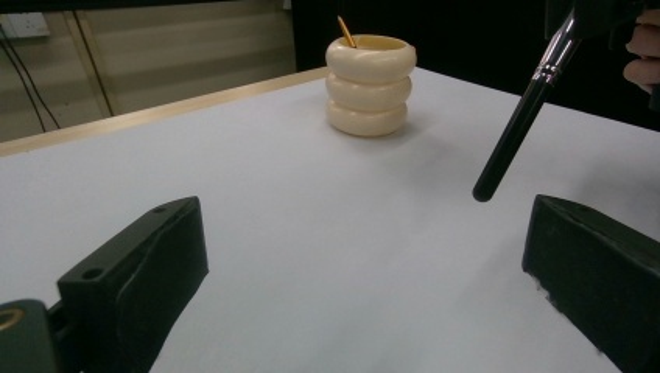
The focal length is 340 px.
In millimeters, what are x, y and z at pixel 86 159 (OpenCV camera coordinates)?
(-252, -29, 346)

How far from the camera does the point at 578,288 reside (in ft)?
0.241

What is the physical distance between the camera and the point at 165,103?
1508 mm

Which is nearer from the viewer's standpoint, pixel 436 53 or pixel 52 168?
pixel 52 168

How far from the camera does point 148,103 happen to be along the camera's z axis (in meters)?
1.461

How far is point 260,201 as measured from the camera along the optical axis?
29.8cm

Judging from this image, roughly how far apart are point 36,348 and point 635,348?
98mm

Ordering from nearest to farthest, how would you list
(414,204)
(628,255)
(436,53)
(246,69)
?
(628,255)
(414,204)
(436,53)
(246,69)

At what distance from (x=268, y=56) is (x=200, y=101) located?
4.362ft

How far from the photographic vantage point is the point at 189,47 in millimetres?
1470

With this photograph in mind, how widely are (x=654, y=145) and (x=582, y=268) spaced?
48.4 centimetres

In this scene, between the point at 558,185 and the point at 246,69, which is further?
the point at 246,69

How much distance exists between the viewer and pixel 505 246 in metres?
0.261

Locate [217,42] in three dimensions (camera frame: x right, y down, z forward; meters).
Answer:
(-0.518, -0.662, 1.540)

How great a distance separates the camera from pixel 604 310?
6.7 cm

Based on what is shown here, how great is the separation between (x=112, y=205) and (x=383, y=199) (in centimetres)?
23.5

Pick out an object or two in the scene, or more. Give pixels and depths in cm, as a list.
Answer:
- holder (369, 86): 36.7 cm
- brush handle (519, 117): 18.6 cm

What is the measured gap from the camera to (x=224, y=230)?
0.873ft
